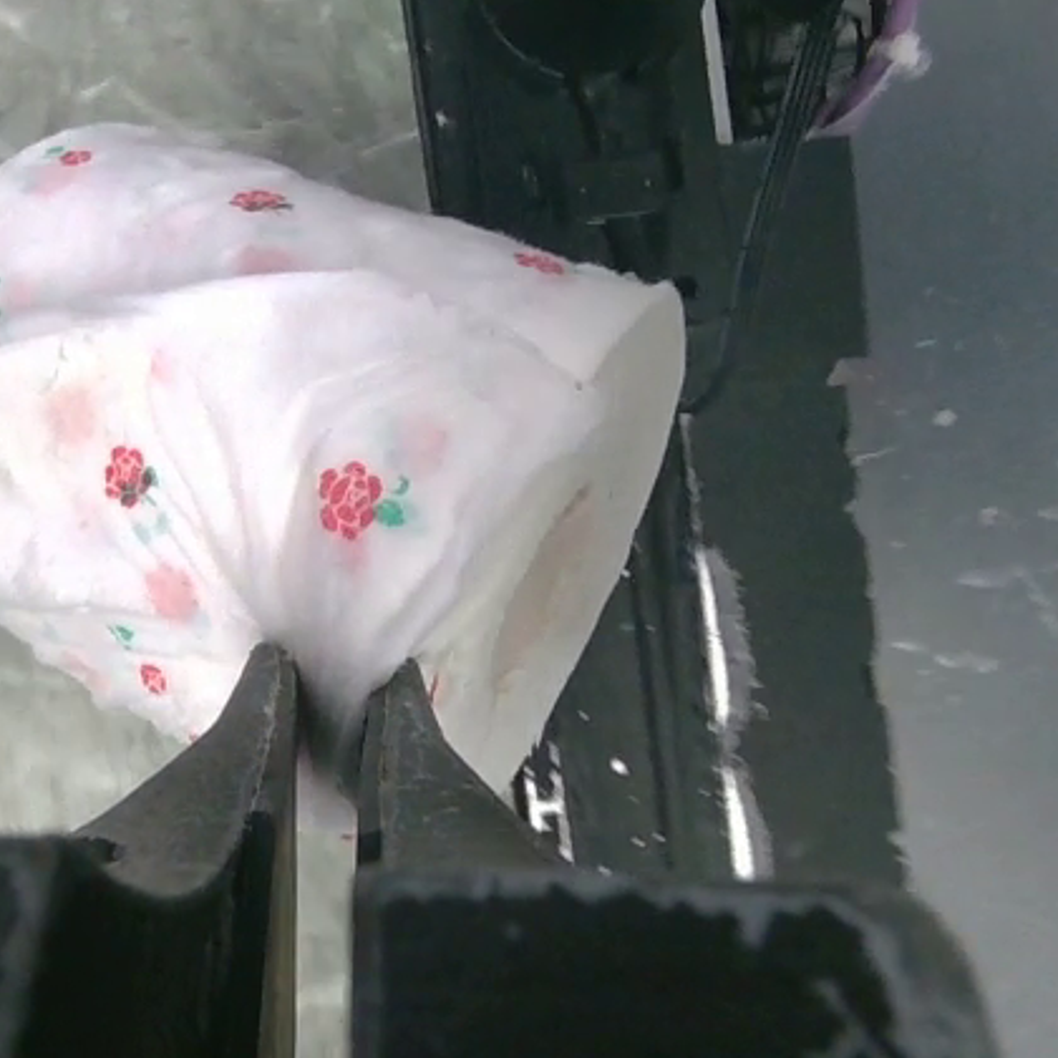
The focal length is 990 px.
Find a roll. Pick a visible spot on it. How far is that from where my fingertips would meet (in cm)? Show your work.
Where the fingertips would meet: pixel (398, 680), depth ≈ 14.9 cm
Roll: pixel (268, 487), depth ≈ 13.2 cm
Ahead = object depth − fingertip depth = 13.2 − 14.9 = -1.7 cm
Right of the fingertips ≈ -1.8 cm
Down from the fingertips ≈ -2.8 cm
Straight-line distance = √(ahead² + right² + down²) = √((-1.7)² + (-1.8)² + (-2.8)²) = 3.7 cm
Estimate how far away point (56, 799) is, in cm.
28.6
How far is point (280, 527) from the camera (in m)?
0.13
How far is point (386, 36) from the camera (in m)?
0.28
